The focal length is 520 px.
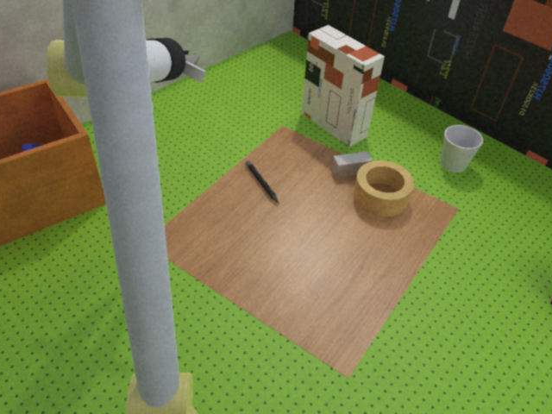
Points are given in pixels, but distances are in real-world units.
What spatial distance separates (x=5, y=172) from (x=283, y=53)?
2.710 feet

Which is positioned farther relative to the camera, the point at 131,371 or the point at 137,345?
the point at 131,371

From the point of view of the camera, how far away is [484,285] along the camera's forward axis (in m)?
0.913

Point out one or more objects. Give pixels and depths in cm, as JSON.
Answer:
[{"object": "box", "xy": [340, 84], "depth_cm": 108.7}, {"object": "block", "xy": [349, 164], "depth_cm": 106.6}, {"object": "cup", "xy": [456, 154], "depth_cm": 107.2}, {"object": "marker", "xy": [261, 181], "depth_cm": 105.2}]

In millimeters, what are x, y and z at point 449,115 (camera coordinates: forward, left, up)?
(1282, -429, 227)

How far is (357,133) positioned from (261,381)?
0.597 meters

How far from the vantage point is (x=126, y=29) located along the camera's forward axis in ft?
1.199

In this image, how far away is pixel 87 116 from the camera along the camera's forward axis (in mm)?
1177

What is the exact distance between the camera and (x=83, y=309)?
846mm

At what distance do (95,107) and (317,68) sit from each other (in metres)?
0.790

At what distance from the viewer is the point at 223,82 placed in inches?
51.74

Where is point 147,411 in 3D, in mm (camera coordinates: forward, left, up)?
(595, 147, -234)

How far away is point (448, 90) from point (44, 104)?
35.48 inches

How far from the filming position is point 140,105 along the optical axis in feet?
1.313

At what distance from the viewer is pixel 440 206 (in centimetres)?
104.1

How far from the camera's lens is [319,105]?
117.2 centimetres
